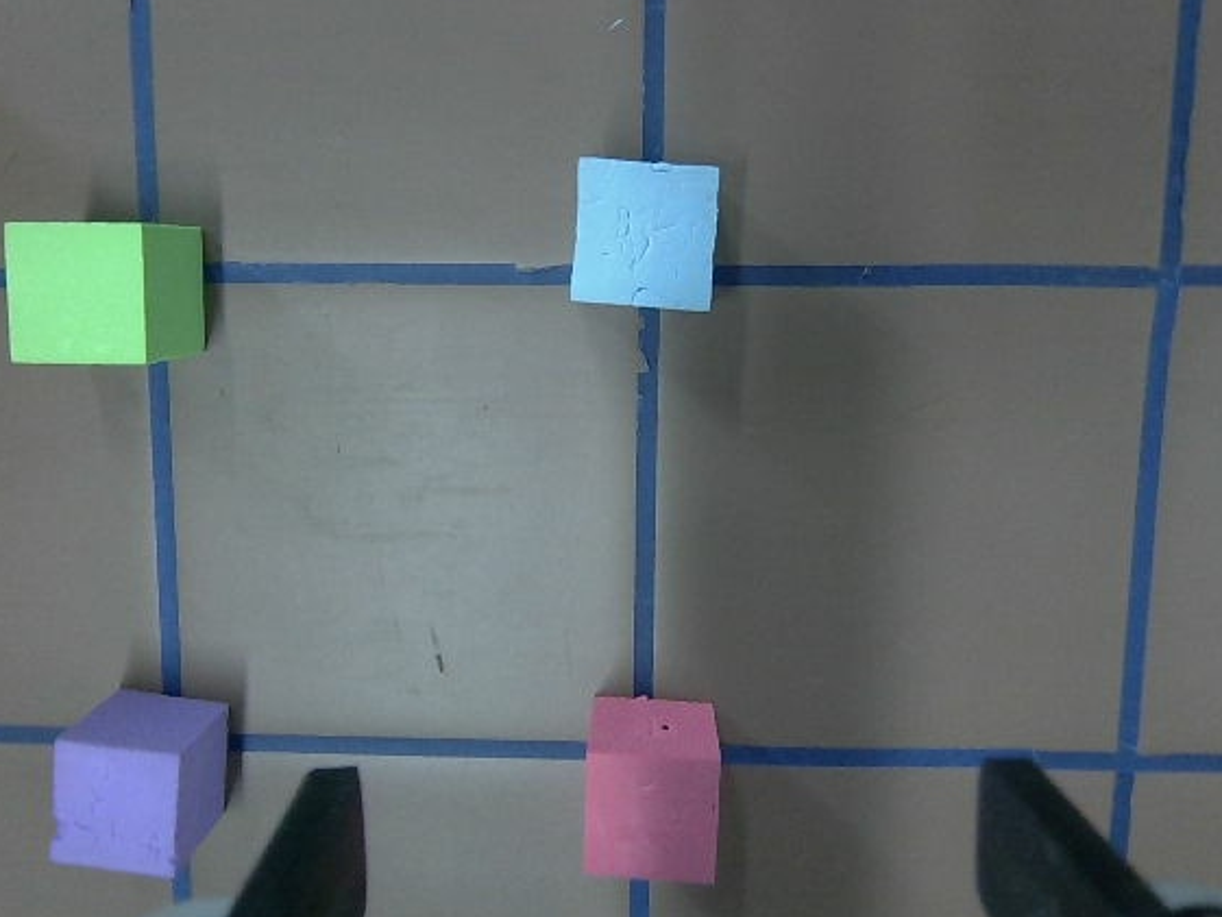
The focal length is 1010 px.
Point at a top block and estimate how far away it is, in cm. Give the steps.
Position in the image: (103, 292)
Edge pixels: (104, 223), (104, 362)
Apparent size = 362 - 223 = 139 px
Real size ≈ 5.9 cm
Distance = focal length × real size / apparent size = 1010 × 5.9 / 139 = 42.9 cm
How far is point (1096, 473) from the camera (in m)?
0.48
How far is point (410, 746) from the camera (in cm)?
51.4
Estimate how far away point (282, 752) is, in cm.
51.8
